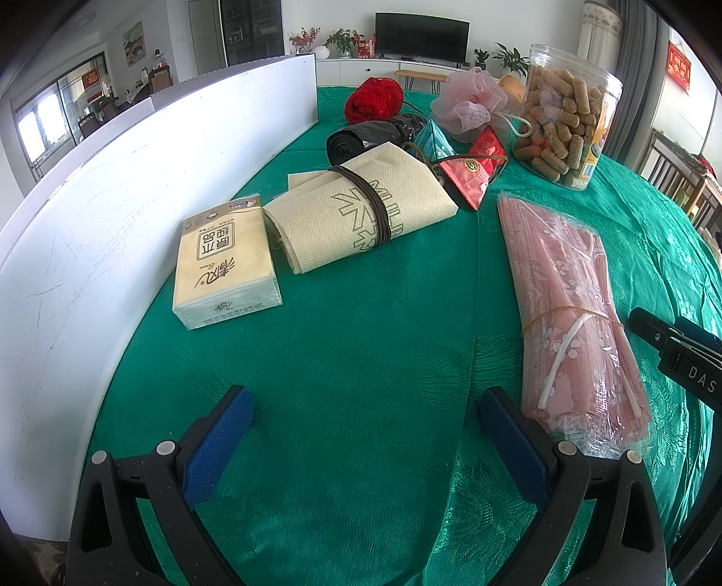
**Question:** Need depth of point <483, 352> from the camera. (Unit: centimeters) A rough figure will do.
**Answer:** roughly 12 cm

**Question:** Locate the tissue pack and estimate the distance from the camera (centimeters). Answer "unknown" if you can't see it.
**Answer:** <224, 263>, 12 cm

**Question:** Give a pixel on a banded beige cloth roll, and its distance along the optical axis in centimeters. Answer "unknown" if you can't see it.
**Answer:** <361, 212>, 14 cm

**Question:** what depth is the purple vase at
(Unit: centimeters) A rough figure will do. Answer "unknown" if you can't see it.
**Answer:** unknown

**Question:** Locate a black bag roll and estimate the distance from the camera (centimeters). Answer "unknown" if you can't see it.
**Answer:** <370, 135>, 18 cm

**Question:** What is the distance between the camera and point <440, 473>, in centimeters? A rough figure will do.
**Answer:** roughly 9 cm

